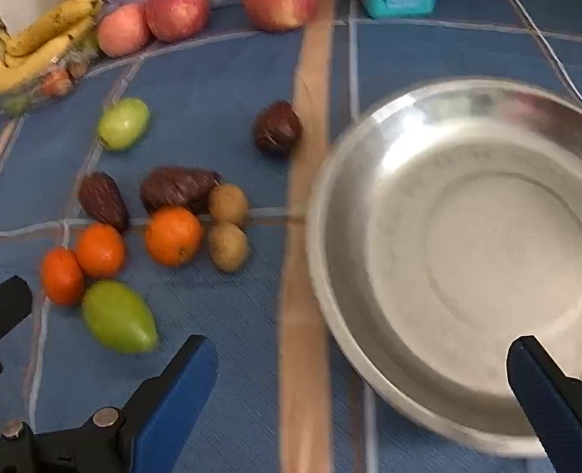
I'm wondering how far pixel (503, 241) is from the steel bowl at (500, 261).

0.6 in

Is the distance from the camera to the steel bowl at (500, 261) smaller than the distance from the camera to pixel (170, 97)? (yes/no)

yes

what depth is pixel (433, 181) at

8.7 in

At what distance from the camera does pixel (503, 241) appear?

7.6 in

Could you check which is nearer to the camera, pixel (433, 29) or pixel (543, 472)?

pixel (543, 472)

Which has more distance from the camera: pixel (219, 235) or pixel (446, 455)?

pixel (219, 235)

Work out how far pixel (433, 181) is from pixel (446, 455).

6.4 in

